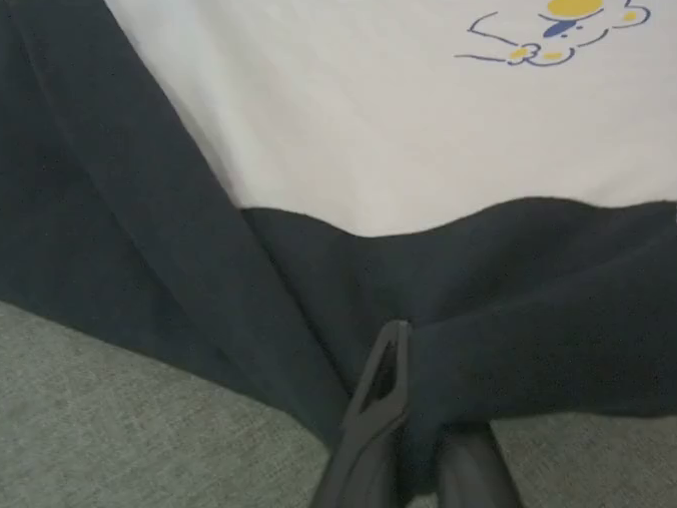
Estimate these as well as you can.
[request] What distance separates the garment at (396, 114) from the camera? Reply in plain English.
[reply] The garment at (396, 114) lies at roughly 0.198 metres from the camera.
[request] How far off is point (284, 177) from whoever took this picture? Reply in plain English.
[reply] Point (284, 177) is at a depth of 0.186 metres.
[request] How far do you reckon point (156, 350) is from the garment at (396, 114)? Reply in plain English.
[reply] Measured point to point, point (156, 350) and the garment at (396, 114) are 0.120 metres apart.
[request] the depth at point (31, 239)? Reply in plain English.
[reply] The z-distance from the camera to point (31, 239) is 0.188 metres.
